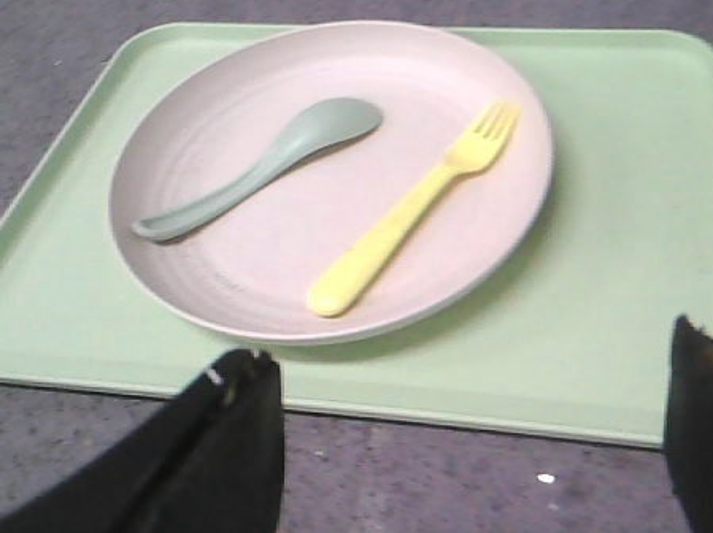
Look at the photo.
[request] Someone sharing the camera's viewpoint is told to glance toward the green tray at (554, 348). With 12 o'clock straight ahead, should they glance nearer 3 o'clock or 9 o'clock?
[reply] 3 o'clock
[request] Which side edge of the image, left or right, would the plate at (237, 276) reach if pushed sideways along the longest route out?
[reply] Right
